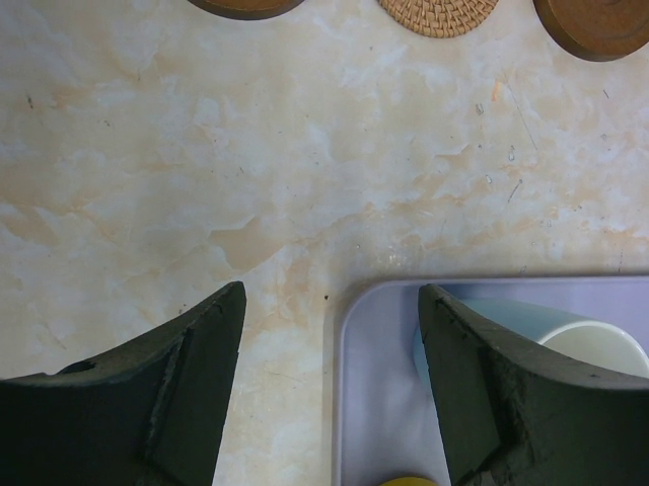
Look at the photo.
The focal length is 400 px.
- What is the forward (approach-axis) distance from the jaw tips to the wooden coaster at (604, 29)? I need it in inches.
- approx. 8.2 inches
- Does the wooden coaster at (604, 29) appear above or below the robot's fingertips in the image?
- above
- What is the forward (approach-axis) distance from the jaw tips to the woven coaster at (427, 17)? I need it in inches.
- approx. 7.4 inches
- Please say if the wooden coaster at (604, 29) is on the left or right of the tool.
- right
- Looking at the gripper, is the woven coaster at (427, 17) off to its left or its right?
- right
